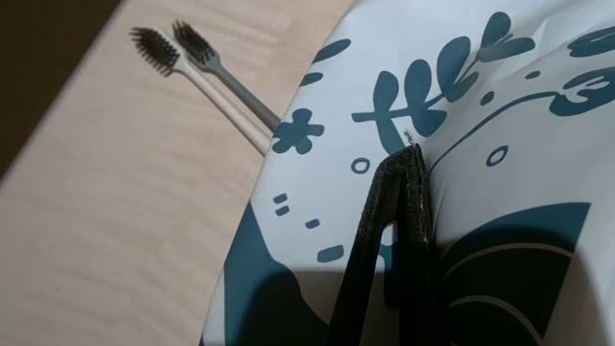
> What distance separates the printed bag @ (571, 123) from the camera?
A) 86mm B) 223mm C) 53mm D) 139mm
A) 86mm
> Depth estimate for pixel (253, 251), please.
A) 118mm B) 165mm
A) 118mm
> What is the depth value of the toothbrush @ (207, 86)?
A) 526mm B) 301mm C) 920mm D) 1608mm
B) 301mm
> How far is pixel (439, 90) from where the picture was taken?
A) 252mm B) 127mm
B) 127mm
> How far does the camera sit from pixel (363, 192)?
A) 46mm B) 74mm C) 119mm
C) 119mm
